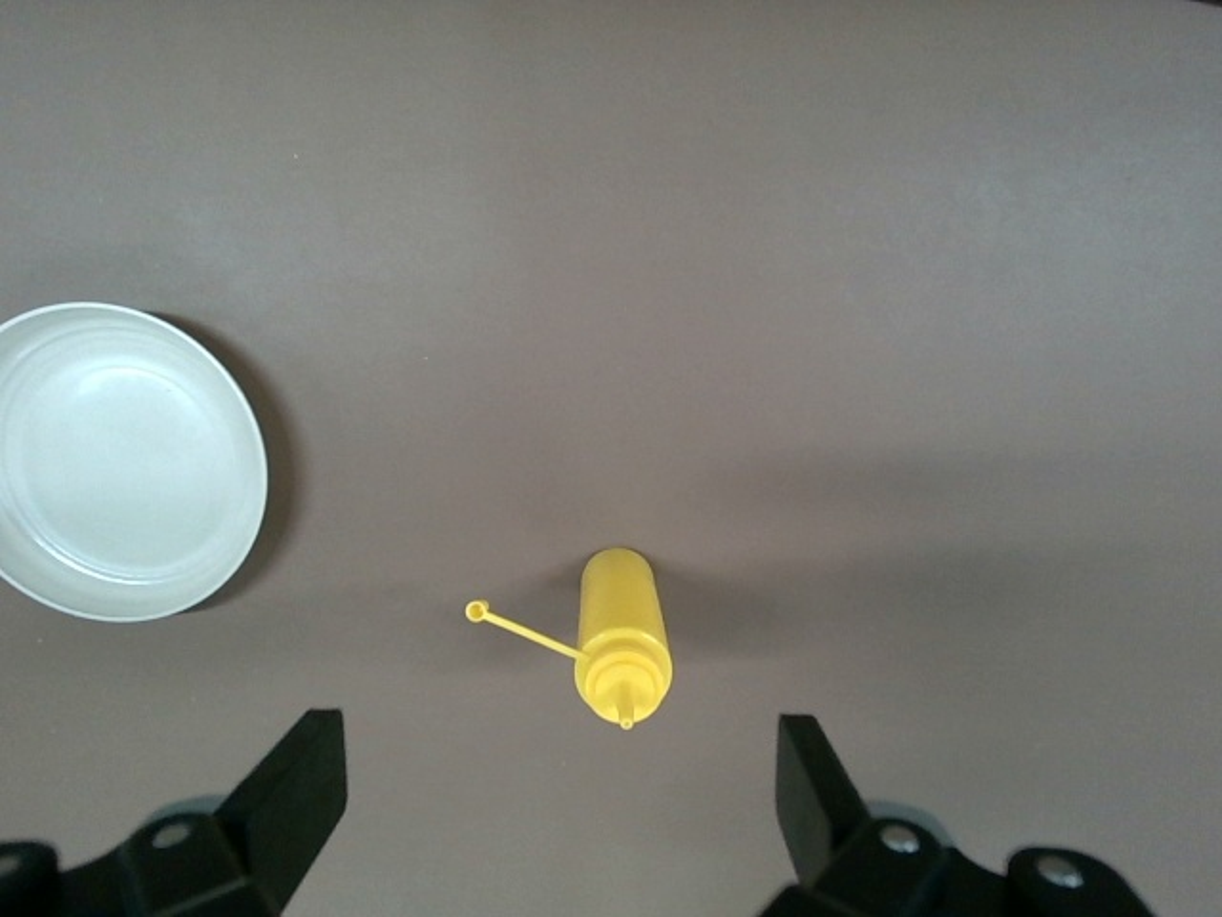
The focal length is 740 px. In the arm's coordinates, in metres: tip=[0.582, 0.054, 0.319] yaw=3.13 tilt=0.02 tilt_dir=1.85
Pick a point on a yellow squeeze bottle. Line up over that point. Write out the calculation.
Yellow squeeze bottle: at (621, 673)
Spot straight below the gripper: (591, 486)
Error right in the picture ≈ 0.015 m
Error up in the picture ≈ -0.062 m
Picture right, in the arm's axes = (cos(yaw), sin(yaw)) = (cos(3.13), sin(3.13)) = (-1.000, 0.012)
Picture up, in the arm's axes = (-sin(yaw), cos(yaw)) = (-0.012, -1.000)
Move = error right × picture right + error up × picture up = 0.015 × (-1.000, 0.012) + (-0.062) × (-0.012, -1.000) = (-0.014, 0.062) m
Target = tip + move = (0.582, 0.054) + (-0.014, 0.062) = (0.568, 0.116) m
Distance to move = √((-0.014)² + 0.062²) = 0.064 m
Lined up before the move (within 0.02 m)? 0.064 ≥ 0.02, so no
